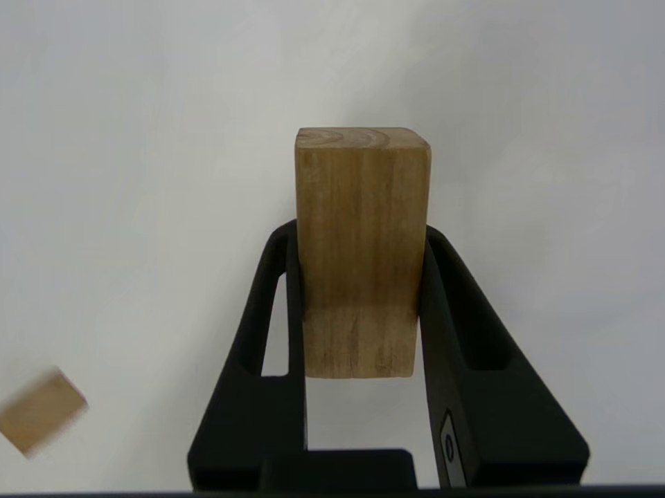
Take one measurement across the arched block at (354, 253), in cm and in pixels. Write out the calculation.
True size ≈ 2.8 cm
Endpoints: (298, 253), (424, 253)
Size in pixels = 424 − 298 = 126 px
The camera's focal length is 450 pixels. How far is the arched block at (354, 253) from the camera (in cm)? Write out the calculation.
Depth = focal length × true size ÷ size in pixels = 450 × 2.8 ÷ 126 = 10.0 cm
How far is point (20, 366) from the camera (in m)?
0.225
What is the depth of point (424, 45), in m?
0.172
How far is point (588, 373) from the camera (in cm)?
21.3
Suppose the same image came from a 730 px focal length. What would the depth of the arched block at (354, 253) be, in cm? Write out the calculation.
Depth = focal length × true size ÷ size in pixels = 730 × 2.8 ÷ 126 = 16.2 cm
